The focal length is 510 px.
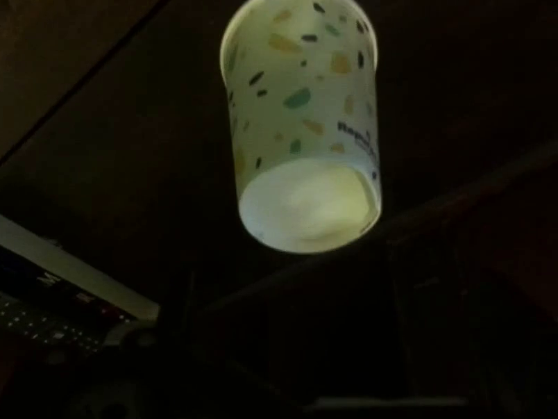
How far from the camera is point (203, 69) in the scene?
29.7cm

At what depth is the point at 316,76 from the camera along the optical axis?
0.23 m

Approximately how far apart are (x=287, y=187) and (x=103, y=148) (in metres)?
0.18

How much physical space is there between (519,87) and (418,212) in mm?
109

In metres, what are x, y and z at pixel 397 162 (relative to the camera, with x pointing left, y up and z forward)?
(-0.079, 0.032, 0.353)

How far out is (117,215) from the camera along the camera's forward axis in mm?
392

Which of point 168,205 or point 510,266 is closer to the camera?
point 510,266

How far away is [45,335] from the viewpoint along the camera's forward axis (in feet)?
1.35

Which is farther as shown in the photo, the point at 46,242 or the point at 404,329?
the point at 46,242

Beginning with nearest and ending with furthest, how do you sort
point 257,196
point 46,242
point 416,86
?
point 257,196 → point 416,86 → point 46,242

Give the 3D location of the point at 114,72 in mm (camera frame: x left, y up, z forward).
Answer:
(98, 81, 297)

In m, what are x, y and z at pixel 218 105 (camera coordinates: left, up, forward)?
(0.038, 0.064, 0.315)

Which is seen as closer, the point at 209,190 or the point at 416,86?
the point at 416,86

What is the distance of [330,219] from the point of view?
229mm

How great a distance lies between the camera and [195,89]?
0.31 metres

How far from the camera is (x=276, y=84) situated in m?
0.23

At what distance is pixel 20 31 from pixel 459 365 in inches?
13.01

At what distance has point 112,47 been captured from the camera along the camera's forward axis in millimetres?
286

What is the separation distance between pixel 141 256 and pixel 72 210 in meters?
0.07

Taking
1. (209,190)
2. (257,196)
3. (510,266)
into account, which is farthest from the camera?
(209,190)

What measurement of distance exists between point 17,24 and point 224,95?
0.12 meters

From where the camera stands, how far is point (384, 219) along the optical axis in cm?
39.5

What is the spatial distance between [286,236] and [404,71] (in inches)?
5.13
